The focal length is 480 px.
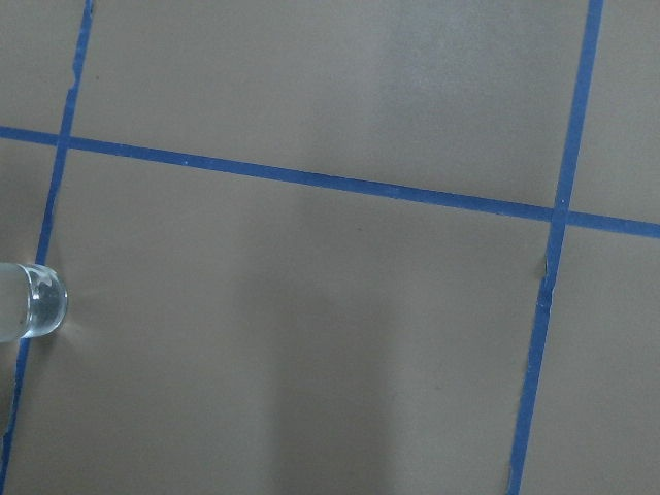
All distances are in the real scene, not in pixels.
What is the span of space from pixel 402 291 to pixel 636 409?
18.0 cm

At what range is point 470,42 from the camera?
355 mm

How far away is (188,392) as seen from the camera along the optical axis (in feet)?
1.238

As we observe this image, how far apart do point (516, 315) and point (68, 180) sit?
0.373m

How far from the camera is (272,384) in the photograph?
36.8 centimetres

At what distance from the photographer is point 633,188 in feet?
1.098

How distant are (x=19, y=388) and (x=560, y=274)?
44.2 centimetres

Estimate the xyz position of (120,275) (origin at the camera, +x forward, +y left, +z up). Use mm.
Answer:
(390, 173, -25)

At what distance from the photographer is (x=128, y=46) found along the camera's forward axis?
397 millimetres

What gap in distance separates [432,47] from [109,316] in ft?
1.088

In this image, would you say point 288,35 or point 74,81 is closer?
point 288,35

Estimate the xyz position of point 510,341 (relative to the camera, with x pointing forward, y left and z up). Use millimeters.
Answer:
(343, -129, -69)

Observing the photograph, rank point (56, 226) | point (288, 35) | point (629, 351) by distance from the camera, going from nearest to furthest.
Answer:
point (629, 351)
point (288, 35)
point (56, 226)

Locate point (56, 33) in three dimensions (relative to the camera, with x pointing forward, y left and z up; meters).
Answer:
(0.407, 0.236, 0.182)

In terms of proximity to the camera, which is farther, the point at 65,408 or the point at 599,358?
the point at 65,408

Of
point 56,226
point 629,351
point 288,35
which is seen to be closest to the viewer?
point 629,351

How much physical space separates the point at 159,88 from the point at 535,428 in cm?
39.0

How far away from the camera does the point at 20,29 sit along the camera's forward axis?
1.355 ft

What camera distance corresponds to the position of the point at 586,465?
0.333 meters

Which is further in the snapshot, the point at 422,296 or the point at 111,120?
the point at 111,120

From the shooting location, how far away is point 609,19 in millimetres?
341

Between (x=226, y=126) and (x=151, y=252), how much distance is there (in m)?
0.119

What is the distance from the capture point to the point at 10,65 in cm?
41.3
